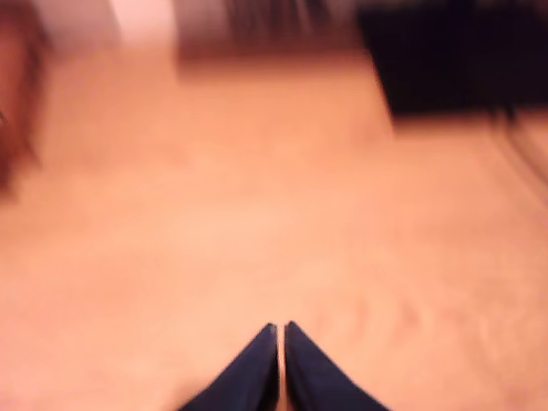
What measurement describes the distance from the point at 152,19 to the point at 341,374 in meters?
0.468

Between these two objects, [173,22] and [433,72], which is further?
[173,22]

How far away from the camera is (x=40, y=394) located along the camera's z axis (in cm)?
27.7

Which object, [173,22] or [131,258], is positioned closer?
[131,258]

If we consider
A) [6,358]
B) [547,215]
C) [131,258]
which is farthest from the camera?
[547,215]

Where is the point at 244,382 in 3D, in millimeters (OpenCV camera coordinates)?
(-6, 34, 95)

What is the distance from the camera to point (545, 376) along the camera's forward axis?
0.948 ft

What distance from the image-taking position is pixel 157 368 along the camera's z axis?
0.947ft

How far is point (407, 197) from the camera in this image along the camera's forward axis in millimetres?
376

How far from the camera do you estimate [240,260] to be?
1.109 ft

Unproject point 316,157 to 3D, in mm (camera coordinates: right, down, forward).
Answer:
(34, -38, 403)

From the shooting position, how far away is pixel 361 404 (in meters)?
0.086

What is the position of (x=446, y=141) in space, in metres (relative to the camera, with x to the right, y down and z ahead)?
(0.141, -0.052, 0.415)

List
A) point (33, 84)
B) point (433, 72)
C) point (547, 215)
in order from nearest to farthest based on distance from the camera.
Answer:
point (547, 215) → point (33, 84) → point (433, 72)

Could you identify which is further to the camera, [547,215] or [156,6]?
[156,6]

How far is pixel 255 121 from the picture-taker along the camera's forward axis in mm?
431

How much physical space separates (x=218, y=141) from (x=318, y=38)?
0.568 feet

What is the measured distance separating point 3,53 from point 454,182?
360mm

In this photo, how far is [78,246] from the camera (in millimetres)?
344

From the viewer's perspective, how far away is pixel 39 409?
0.272m

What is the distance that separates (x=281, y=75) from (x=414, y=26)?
14.9 cm

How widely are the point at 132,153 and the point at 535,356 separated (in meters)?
0.318

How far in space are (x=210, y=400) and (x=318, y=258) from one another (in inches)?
10.03
